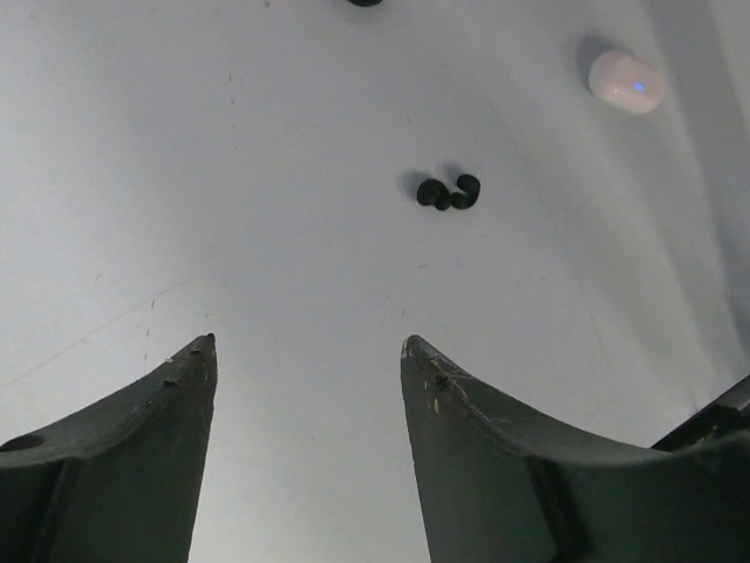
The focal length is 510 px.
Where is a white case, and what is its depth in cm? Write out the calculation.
Pixel: (626, 81)
Endpoints: (590, 66), (662, 98)
Span in pixels = √((662 − 590)² + (98 − 66)²) = 79 px
True span ≈ 6.4 cm
Depth = focal length × true span / span in pixels = 510 × 6.4 / 79 = 41.3 cm
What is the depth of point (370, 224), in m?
0.36
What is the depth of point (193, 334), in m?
0.33
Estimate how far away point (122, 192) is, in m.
0.32
